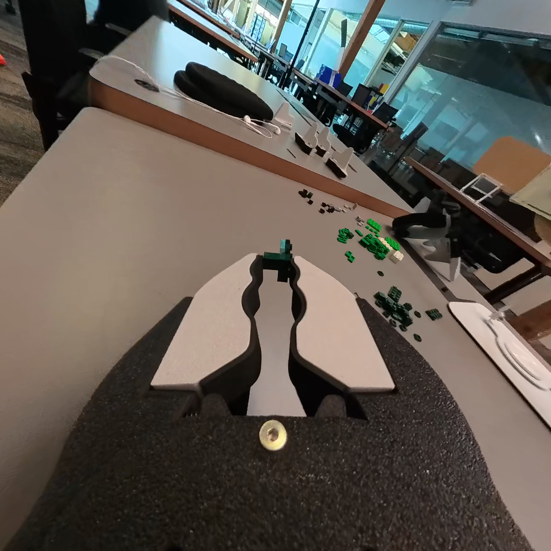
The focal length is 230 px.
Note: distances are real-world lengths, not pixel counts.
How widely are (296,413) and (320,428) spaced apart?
0.124 metres

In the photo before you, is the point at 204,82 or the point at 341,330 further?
the point at 204,82

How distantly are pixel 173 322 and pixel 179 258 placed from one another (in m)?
0.134

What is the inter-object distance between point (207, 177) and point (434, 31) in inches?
251.23

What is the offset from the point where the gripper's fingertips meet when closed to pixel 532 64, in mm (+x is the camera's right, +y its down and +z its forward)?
(3381, -2774, 2901)

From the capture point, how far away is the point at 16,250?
14.6 cm

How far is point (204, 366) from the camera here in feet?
0.221

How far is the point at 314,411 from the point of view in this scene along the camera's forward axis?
0.165m

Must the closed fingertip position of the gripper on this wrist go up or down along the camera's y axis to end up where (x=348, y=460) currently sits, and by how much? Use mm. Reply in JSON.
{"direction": "down", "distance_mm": 46}

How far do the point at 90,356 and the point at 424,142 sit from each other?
553.8 cm

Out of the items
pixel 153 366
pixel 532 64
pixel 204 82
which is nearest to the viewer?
pixel 153 366

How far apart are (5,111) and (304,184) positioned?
177.2 cm

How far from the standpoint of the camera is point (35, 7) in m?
0.378

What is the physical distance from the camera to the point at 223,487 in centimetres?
4.2

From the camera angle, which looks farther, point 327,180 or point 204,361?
point 327,180

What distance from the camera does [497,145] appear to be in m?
1.494

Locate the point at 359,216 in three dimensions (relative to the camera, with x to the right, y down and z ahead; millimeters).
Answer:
(174, -122, 480)

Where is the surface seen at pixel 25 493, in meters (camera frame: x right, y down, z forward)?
(-0.097, 0.085, 0.090)

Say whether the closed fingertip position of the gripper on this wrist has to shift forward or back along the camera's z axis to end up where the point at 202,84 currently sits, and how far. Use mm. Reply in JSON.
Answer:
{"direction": "forward", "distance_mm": 281}

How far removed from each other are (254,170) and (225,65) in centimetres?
83.5

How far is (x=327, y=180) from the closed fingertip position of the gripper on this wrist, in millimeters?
407

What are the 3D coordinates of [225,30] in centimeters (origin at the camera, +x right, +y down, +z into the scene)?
(-57.9, -284.4, 268.7)

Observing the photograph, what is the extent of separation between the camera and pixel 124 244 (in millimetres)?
186

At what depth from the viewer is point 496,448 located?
0.221 meters

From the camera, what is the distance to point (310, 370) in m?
0.067

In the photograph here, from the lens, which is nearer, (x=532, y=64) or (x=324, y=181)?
(x=324, y=181)

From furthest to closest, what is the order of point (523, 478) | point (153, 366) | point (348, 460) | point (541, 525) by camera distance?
1. point (523, 478)
2. point (541, 525)
3. point (153, 366)
4. point (348, 460)
